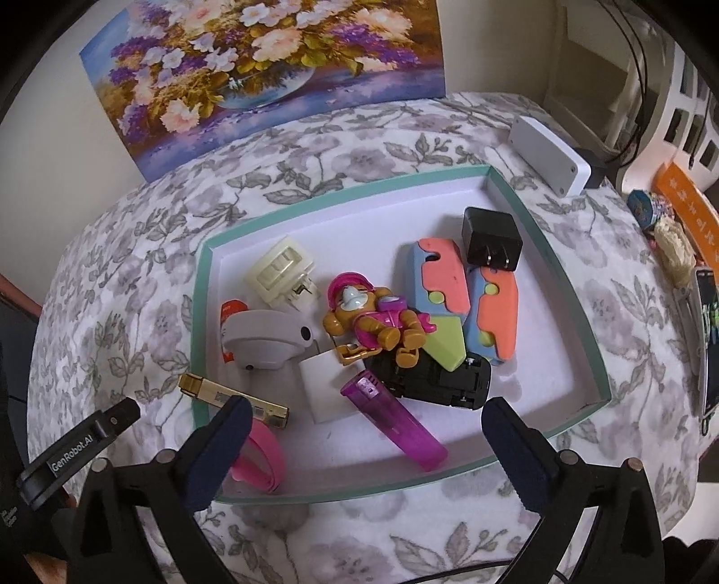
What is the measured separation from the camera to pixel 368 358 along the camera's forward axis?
171 millimetres

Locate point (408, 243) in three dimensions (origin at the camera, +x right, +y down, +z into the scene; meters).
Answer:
(0.037, -0.062, 0.228)

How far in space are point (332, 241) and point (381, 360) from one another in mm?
124

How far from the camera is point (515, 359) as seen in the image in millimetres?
178

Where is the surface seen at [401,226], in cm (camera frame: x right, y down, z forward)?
(3.4, -8.0, 23.6)

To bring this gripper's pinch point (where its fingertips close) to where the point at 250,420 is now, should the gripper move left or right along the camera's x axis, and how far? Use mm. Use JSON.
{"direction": "left", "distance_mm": 47}

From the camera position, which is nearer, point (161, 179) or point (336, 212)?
point (336, 212)

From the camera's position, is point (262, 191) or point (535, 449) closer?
point (535, 449)

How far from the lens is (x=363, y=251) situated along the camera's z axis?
0.23 meters

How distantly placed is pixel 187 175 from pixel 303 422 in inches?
17.55

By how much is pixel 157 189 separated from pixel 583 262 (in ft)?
2.12

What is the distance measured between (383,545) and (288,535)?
0.07 metres

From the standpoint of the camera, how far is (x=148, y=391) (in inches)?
8.47

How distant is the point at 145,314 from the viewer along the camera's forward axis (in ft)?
0.83

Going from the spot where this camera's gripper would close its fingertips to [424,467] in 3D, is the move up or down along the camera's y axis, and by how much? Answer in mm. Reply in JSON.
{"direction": "down", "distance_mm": 61}

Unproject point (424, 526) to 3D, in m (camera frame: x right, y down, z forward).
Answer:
(0.041, 0.143, 0.146)

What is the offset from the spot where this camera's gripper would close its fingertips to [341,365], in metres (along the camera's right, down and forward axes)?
(-0.015, -0.007, 0.039)

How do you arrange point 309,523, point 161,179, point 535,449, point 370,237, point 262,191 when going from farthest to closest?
point 161,179 → point 262,191 → point 370,237 → point 309,523 → point 535,449

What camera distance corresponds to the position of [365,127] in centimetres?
31.5

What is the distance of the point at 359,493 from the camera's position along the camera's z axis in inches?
5.63

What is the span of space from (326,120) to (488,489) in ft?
1.57

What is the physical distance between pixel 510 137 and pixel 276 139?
331 millimetres

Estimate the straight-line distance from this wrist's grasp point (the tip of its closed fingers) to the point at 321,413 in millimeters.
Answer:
46

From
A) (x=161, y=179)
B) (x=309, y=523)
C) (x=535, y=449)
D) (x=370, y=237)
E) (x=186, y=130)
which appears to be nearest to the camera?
(x=535, y=449)

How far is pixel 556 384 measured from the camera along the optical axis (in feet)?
0.54

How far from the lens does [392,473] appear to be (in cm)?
16.4

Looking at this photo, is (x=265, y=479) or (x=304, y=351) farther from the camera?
(x=304, y=351)
